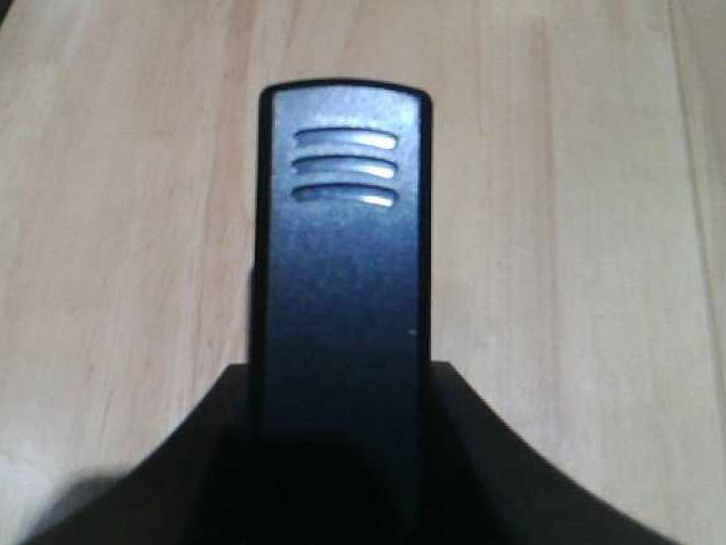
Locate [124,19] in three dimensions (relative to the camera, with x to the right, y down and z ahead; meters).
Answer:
(-0.095, -0.101, 0.241)

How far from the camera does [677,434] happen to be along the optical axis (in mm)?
180

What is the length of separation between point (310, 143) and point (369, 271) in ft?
0.08

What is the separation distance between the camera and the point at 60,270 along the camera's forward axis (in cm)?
19.7

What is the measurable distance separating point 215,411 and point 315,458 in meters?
0.02

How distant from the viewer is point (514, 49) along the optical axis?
23.4 centimetres

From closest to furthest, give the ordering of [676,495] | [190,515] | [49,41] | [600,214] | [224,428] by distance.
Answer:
[190,515] < [224,428] < [676,495] < [600,214] < [49,41]

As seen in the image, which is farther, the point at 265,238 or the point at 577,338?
the point at 577,338

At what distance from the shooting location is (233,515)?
92mm

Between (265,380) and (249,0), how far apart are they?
0.646 ft

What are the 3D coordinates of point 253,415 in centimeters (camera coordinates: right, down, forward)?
(-1.8, 2.3, 10.0)

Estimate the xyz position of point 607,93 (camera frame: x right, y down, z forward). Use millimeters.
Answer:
(88, -65, 226)

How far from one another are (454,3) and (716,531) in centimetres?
19.9

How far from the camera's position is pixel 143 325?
0.19 m

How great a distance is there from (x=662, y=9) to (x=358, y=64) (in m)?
0.12

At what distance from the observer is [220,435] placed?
0.290 feet

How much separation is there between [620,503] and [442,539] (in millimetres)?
92

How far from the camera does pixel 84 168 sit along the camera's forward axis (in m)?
0.21

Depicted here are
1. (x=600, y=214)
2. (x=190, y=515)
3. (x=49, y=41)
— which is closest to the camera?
(x=190, y=515)

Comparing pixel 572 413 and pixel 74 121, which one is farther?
pixel 74 121

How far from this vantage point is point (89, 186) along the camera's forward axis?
8.26 inches

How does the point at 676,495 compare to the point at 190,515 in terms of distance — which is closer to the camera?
the point at 190,515

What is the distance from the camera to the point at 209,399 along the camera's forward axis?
0.329 feet
